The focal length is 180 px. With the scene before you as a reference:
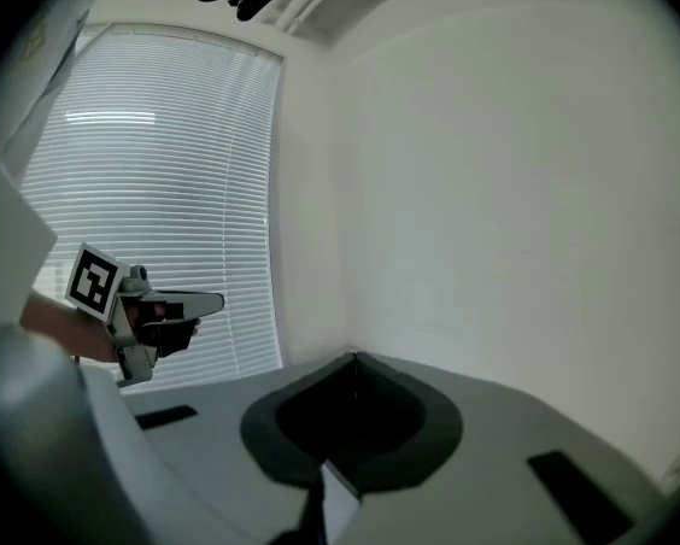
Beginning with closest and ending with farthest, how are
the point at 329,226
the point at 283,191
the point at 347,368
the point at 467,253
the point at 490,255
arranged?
the point at 347,368
the point at 490,255
the point at 467,253
the point at 283,191
the point at 329,226

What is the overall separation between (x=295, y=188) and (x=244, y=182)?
8.10 inches

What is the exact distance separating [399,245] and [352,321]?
1.239 feet

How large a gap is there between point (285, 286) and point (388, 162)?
576 mm

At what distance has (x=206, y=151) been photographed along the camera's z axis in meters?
0.513

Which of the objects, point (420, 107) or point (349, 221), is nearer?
point (420, 107)

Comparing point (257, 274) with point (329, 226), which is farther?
point (329, 226)

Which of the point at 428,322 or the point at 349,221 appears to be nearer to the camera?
the point at 428,322

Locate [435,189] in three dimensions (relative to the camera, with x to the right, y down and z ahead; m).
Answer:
(0.266, -0.233, 0.441)

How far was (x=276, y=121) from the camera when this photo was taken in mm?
662

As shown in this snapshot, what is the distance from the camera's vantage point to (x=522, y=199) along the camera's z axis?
275mm

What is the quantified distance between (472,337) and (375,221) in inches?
18.68

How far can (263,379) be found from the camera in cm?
56.9

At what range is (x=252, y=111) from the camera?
60.2cm

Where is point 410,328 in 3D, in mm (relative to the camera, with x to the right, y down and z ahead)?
(221, 180, 539)

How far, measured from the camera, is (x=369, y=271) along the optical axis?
2.163 ft

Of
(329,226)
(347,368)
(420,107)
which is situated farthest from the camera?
(329,226)

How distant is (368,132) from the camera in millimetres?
608

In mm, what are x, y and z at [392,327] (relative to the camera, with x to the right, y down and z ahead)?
(177, 190, 594)

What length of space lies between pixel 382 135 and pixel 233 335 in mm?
872

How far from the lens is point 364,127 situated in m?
0.619

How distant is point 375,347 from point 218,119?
1095 mm

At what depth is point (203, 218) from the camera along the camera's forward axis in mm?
520
